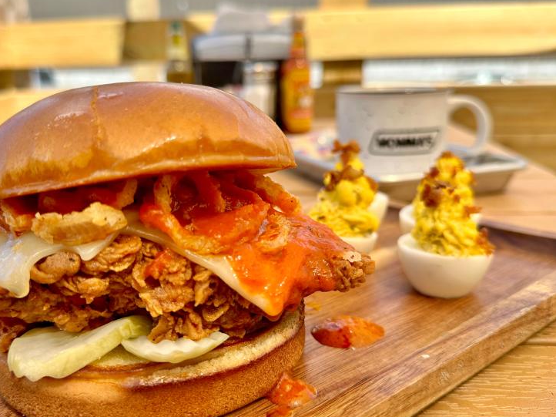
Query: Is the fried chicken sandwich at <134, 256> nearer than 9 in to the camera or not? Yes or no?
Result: No.
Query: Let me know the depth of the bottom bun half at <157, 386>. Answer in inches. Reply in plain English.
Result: About 10.4 in.
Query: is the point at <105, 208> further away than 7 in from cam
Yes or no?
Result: Yes.
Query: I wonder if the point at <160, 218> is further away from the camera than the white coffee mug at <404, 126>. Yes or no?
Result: No.
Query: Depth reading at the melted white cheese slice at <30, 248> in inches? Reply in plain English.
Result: Its depth is about 10.6 in.
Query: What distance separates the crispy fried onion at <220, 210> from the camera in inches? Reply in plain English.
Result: Roughly 11.3 in from the viewpoint.
